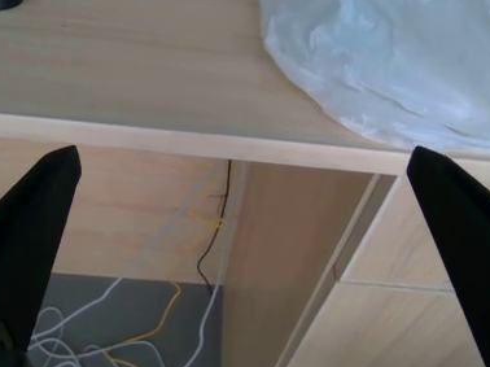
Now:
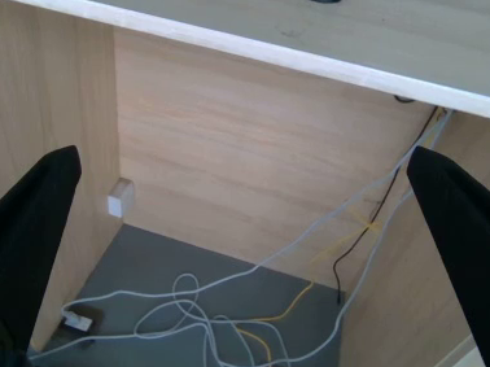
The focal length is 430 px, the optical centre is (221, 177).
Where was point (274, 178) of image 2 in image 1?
[109, 189]
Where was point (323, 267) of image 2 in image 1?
[188, 267]
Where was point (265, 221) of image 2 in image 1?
[117, 233]
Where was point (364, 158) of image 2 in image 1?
[193, 155]
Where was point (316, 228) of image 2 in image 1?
[171, 232]
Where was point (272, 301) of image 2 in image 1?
[144, 314]
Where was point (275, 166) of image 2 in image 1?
[106, 177]
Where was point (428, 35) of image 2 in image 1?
[114, 40]
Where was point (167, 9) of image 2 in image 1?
out of view
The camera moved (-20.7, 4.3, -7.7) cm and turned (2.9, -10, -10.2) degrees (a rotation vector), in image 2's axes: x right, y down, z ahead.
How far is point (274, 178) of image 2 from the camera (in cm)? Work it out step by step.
Match in image 1: (109, 189)
Lens distortion: small
Corrected for the turn = (109, 189) rotated by (-2.9, 10, 10.2) degrees = (184, 197)
Shift in x = 184 − 274 = -90 px
Pixels from centre = 184 − 221 = -37 px
Depth = (focal length × move right − pixels from centre × move ahead) ÷ shift = (430 × (-20.7) − (-37) × (-7.7)) ÷ (-90) = (-8901 − 284.9) ÷ (-90) = -9185.9 ÷ (-90) = 102.1 cm
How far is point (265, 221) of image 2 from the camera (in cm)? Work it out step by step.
Match in image 1: (117, 233)
Lens distortion: small
Corrected for the turn = (117, 233) rotated by (-2.9, 10, 10.2) degrees = (183, 241)
Shift in x = 183 − 265 = -82 px
Pixels from centre = 183 − 221 = -38 px
Depth = (focal length × move right − pixels from centre × move ahead) ÷ shift = (430 × (-20.7) − (-38) × (-7.7)) ÷ (-82) = (-8901 − 292.6) ÷ (-82) = -9193.6 ÷ (-82) = 112.1 cm
